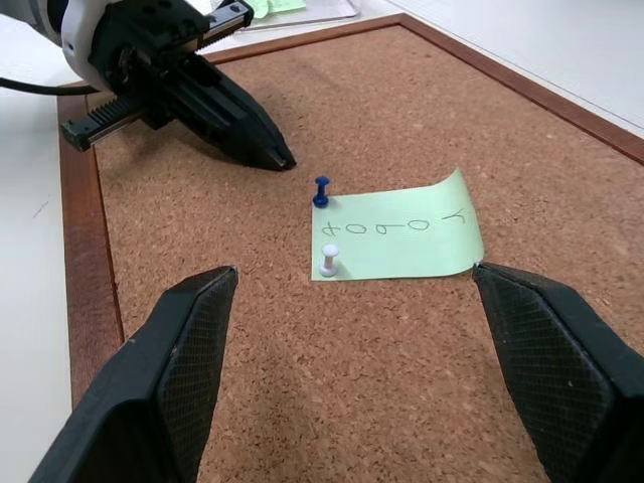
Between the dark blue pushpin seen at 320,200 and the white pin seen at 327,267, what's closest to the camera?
Between the dark blue pushpin seen at 320,200 and the white pin seen at 327,267, the one that comes first in depth is the white pin.
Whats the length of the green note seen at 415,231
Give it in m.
The span of the green note seen at 415,231 along its longest direction is 0.08 m.
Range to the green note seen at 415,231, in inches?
The z-distance from the camera to the green note seen at 415,231 is 7 in.
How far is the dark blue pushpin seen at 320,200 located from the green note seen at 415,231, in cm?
The 3D distance between the dark blue pushpin seen at 320,200 and the green note seen at 415,231 comes to 5 cm.
